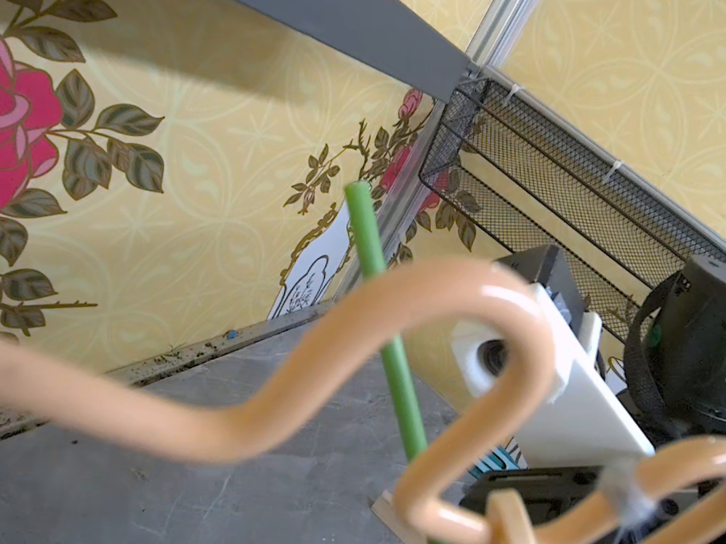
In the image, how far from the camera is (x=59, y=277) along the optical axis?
43.2 cm

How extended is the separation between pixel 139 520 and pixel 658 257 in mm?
626

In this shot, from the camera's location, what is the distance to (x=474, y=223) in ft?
2.413

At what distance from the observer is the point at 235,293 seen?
62.8 cm

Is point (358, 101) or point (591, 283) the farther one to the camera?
point (591, 283)

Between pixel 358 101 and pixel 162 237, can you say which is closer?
pixel 162 237

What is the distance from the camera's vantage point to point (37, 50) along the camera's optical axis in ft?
1.085

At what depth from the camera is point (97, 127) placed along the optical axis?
38.3 cm

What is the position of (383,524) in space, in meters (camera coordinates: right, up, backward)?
(0.024, -0.252, -0.505)

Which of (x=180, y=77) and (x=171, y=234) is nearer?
(x=180, y=77)

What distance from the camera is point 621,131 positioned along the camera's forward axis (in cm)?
62.5

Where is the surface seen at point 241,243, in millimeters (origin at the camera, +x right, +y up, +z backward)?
(-127, 27, -579)

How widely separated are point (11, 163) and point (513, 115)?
0.545 meters

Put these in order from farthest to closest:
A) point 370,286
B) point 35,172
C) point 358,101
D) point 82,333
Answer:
point 358,101, point 82,333, point 35,172, point 370,286

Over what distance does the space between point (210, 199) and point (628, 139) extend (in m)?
0.526

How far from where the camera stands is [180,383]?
1.787ft

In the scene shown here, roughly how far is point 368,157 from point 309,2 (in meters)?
0.450

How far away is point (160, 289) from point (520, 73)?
1.748 feet

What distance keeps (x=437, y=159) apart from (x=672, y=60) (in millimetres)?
336

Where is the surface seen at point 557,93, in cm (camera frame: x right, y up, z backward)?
(27.8, 23.6, -66.4)

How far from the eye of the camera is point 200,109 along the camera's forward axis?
43.6 cm

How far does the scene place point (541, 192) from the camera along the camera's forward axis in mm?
664

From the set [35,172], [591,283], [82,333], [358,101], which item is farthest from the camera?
[591,283]
